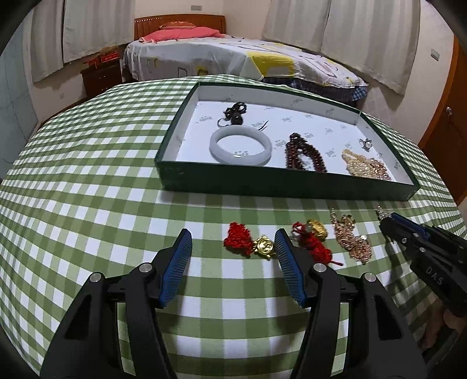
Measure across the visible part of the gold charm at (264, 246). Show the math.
Actual size ≈ 1.4 cm
Edge pixels: (259, 255), (269, 238)
Size in the image = sqrt((269 - 259)^2 + (255 - 238)^2) = 20 px
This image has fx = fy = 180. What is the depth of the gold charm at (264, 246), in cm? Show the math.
Depth = focal length * actual size / size in the image = 180 * 1.4 / 20 = 12.6 cm
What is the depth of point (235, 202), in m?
0.15
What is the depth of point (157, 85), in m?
0.33
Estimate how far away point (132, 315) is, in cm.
4.5
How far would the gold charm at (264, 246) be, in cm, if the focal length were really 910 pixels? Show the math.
Depth = focal length * actual size / size in the image = 910 * 1.4 / 20 = 63.7 cm
